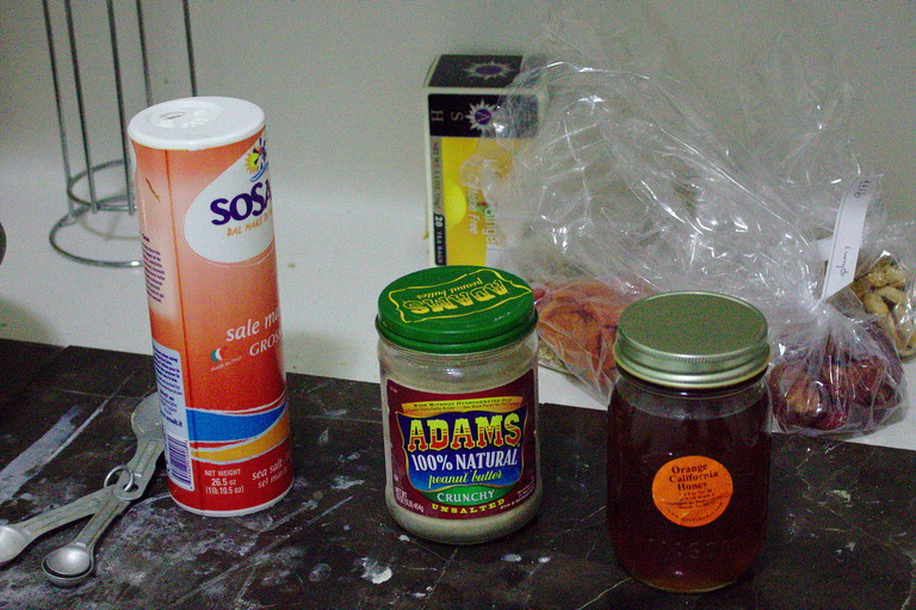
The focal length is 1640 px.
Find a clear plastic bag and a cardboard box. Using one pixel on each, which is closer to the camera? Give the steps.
Clear plastic bag: pixel (676, 204), depth ≈ 92.4 cm
Cardboard box: pixel (468, 148), depth ≈ 102.9 cm
Compare the depths: 92.4 < 102.9
Closer: clear plastic bag
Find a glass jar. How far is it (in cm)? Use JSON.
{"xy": [688, 441], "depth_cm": 73.0}
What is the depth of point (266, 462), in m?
0.820
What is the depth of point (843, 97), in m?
0.961
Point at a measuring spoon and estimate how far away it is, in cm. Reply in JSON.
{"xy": [113, 504], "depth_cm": 82.6}
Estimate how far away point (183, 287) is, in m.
0.767
